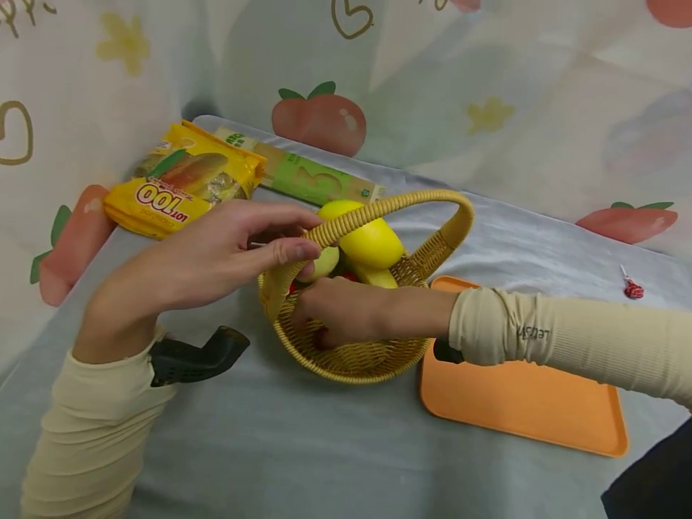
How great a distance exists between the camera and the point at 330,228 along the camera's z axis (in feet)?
0.798

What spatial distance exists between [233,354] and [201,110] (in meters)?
0.530

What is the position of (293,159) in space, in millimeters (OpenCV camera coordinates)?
(-82, -173, 545)

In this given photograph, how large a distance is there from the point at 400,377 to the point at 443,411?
0.066 m

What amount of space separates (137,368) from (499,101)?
0.534 metres

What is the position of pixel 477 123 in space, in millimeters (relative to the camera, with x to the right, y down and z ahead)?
(194, -223, 514)

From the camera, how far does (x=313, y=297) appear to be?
1.045 feet

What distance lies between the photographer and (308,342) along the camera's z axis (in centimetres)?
42.5

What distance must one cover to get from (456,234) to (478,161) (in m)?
0.296

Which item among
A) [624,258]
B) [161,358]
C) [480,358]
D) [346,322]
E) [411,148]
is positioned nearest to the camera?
[161,358]

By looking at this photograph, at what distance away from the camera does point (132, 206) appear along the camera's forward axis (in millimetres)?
420

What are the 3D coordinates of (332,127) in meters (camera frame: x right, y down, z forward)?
(-0.023, -0.242, 0.575)

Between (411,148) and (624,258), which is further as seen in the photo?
(624,258)

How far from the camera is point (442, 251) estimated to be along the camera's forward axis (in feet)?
1.262

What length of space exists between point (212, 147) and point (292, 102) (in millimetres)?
164

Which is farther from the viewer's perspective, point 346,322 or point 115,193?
point 115,193

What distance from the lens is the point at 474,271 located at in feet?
1.811

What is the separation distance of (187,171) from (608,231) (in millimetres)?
756

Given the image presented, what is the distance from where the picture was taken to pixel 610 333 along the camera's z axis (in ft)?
0.731

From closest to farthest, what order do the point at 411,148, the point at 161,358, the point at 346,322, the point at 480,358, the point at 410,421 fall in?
the point at 161,358
the point at 480,358
the point at 346,322
the point at 410,421
the point at 411,148

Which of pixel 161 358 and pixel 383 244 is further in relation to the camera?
pixel 383 244

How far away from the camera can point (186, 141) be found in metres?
0.443

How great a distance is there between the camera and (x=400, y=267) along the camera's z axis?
0.469 meters
